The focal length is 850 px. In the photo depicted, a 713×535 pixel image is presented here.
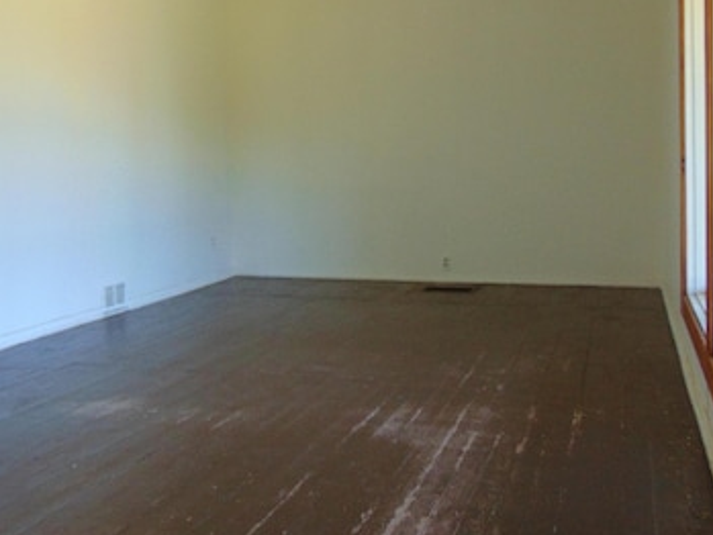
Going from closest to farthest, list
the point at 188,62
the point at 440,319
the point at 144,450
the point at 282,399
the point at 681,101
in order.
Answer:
the point at 144,450 → the point at 282,399 → the point at 681,101 → the point at 440,319 → the point at 188,62

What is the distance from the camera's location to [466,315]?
5.84 meters

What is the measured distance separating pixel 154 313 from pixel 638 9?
4389 millimetres

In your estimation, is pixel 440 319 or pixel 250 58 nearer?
pixel 440 319

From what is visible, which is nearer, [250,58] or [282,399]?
[282,399]

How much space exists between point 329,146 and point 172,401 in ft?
13.8

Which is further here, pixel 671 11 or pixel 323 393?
pixel 671 11

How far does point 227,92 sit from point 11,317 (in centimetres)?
347

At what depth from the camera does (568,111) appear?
700 cm

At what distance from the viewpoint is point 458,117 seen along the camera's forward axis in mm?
7221

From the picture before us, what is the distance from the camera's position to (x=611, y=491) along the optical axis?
2.74 m

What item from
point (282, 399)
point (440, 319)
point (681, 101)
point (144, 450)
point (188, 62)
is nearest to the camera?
point (144, 450)

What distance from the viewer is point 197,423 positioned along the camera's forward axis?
340cm

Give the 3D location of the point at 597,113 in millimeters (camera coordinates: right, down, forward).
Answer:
(1899, -1236, 6950)

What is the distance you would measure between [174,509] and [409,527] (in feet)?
2.26

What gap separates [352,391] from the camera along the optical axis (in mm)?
3891

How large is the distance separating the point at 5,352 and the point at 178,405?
1.56 meters

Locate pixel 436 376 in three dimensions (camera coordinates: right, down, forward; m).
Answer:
(0.37, 0.51, 4.16)

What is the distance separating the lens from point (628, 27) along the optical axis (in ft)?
22.4

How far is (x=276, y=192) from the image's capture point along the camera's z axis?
7.70 meters

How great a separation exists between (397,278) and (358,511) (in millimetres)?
4975

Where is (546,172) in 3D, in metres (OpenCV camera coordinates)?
(1.53, -0.78, 7.11)

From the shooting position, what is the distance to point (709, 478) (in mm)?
2855
